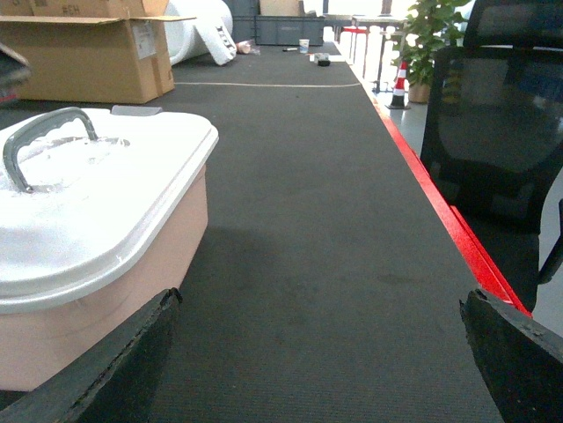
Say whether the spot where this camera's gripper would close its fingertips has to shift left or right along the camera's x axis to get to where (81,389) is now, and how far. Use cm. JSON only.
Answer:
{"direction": "left", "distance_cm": 4.8}

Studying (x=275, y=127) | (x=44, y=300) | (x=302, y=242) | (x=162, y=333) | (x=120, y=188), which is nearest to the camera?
(x=162, y=333)

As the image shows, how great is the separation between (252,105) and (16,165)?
91.9 centimetres

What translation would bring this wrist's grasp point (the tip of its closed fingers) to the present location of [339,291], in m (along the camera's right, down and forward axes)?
(0.053, 0.061, 0.310)

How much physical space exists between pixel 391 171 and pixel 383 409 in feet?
1.683

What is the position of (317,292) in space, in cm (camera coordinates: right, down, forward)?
(3.5, 8.4, 40.9)

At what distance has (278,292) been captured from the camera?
408 millimetres

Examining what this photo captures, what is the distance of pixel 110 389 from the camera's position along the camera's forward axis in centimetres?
7.3

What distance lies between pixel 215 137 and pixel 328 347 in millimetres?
264

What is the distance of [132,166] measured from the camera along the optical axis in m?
0.325

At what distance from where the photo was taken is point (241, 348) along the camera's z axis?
1.124 ft

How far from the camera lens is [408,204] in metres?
0.596

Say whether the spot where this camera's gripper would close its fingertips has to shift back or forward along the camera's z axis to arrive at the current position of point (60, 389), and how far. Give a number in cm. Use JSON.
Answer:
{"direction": "back", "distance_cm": 3.4}

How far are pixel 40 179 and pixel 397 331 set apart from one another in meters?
0.364

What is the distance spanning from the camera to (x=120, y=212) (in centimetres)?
25.8

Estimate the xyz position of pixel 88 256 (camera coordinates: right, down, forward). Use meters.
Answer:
(-0.123, 0.023, 0.217)

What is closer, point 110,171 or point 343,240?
point 110,171

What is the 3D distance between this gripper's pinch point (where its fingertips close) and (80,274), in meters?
0.172

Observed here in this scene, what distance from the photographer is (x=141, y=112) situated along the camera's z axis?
0.449 meters

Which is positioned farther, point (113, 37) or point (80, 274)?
point (113, 37)

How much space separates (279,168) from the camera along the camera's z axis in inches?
28.47

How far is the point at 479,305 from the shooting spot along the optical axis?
0.090m

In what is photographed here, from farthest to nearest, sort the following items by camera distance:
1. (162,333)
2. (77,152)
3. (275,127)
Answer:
(275,127) → (77,152) → (162,333)

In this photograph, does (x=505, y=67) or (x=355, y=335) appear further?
(x=505, y=67)

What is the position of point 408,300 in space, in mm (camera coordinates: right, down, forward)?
(137, 92, 397)

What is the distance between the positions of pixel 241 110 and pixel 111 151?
0.783m

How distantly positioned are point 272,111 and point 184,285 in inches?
30.83
